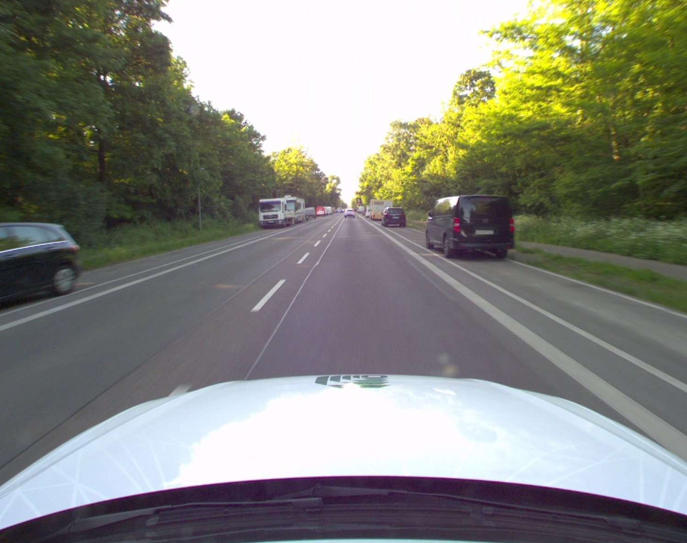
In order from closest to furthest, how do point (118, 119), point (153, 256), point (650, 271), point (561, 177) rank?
1. point (650, 271)
2. point (153, 256)
3. point (561, 177)
4. point (118, 119)

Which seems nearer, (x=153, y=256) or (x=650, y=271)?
(x=650, y=271)

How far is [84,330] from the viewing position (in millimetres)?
6195

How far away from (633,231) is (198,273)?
13.5 metres

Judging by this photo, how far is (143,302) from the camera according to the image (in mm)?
8082

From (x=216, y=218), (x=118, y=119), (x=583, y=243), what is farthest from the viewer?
(x=216, y=218)

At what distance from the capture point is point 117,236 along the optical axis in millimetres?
24899

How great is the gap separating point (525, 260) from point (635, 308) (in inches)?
241

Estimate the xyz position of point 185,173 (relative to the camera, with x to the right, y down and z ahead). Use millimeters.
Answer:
(-12069, -7409, 33108)

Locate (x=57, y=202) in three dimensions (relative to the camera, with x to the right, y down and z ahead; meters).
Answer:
(-12.68, -3.04, 19.44)

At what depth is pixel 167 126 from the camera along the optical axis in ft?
95.3

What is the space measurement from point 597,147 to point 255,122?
5861 cm

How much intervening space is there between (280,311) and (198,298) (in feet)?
7.06

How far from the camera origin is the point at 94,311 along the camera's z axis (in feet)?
24.4

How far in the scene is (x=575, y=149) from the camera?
62.2 feet

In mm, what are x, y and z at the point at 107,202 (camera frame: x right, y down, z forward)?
(-12422, -3661, 23095)

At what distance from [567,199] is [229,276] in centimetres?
1526

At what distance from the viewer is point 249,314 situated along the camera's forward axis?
667 centimetres

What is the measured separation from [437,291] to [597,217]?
45.5 ft

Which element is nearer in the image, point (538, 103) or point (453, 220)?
point (453, 220)

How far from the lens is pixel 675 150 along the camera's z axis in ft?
42.3

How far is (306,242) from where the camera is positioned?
2014 cm
